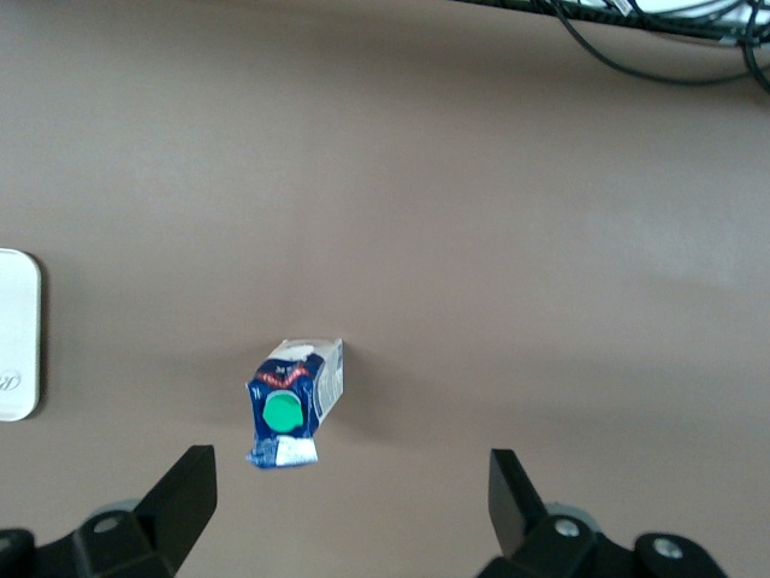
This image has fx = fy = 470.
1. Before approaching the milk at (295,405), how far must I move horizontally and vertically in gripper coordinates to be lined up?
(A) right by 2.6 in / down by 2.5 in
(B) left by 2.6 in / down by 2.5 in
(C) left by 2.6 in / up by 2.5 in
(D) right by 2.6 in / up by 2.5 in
B
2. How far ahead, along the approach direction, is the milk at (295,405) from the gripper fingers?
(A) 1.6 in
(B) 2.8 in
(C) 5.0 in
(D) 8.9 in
D
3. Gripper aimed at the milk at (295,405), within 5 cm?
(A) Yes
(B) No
B
